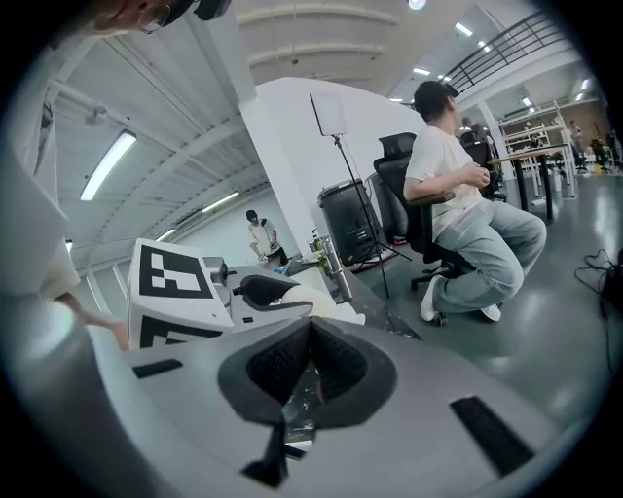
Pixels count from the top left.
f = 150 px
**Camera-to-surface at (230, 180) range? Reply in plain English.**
Seen from the camera, the surface at (230, 180) lies at a depth of 3.25 metres.

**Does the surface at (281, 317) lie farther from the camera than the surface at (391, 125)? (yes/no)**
no

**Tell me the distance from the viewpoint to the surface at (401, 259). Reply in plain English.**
In this image, the depth of the surface at (401, 259) is roughly 1.50 metres.

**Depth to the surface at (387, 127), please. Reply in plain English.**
The camera sees the surface at (387, 127) at a depth of 2.13 metres.

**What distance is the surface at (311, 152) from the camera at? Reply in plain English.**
The image puts the surface at (311, 152) at a depth of 2.07 metres.

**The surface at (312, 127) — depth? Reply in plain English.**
The surface at (312, 127) is at a depth of 2.00 metres.

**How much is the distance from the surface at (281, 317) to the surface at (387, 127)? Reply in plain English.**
The straight-line distance between the surface at (281, 317) and the surface at (387, 127) is 3.40 metres.

